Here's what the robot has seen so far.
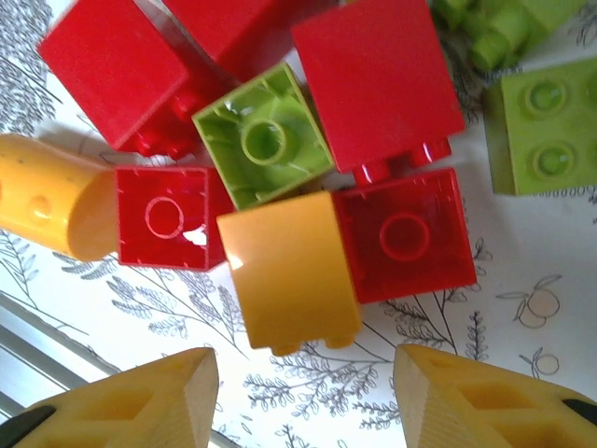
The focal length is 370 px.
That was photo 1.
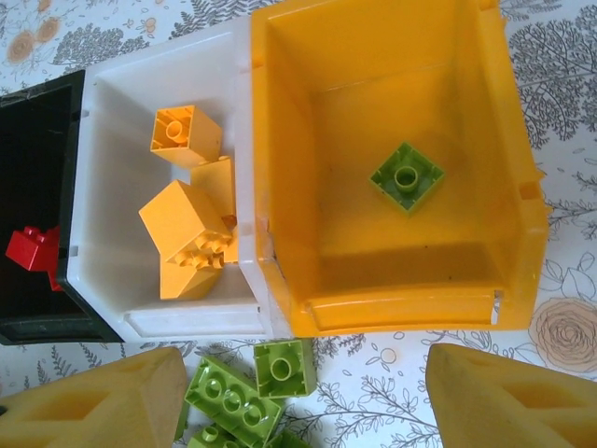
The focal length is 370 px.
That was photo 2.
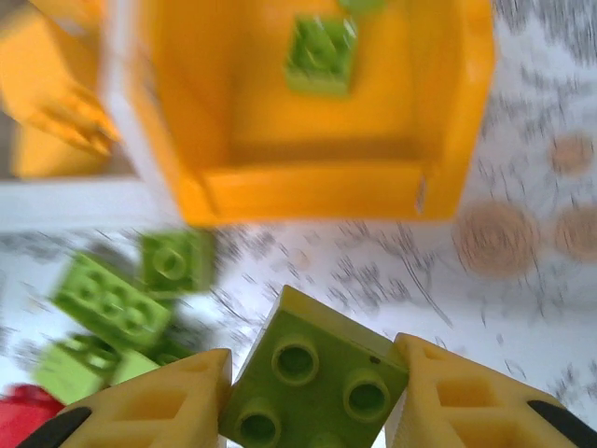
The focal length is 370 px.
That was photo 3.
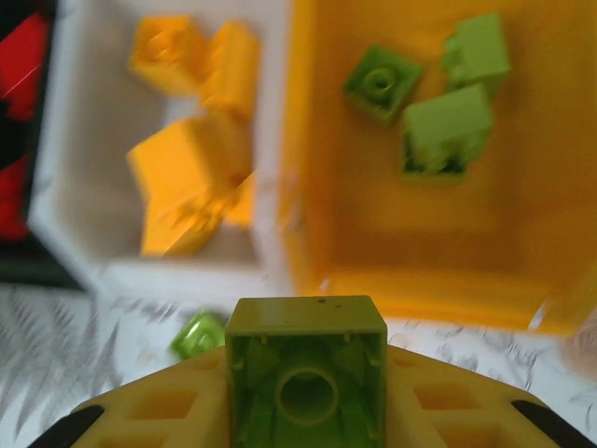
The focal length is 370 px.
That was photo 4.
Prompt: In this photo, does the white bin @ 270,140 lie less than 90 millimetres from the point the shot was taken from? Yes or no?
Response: No

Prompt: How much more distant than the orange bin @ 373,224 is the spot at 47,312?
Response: I'd say 52 millimetres.

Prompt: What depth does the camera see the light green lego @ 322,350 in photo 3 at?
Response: That's 76 millimetres.

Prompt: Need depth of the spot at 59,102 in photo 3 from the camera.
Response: 154 millimetres from the camera.

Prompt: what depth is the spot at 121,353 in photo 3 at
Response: I'd say 183 millimetres.

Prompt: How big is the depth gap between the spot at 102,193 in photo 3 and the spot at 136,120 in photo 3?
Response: 33 millimetres behind.

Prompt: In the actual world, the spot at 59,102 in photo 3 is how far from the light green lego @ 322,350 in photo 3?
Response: That's roughly 154 millimetres.

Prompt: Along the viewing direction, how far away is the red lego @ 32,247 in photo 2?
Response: Somewhere near 254 millimetres.

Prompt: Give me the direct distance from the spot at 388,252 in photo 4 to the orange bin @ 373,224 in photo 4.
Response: 17 millimetres or so.

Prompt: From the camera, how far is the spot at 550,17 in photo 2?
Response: Looks like 225 millimetres.

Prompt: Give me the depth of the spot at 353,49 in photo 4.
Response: About 218 millimetres.

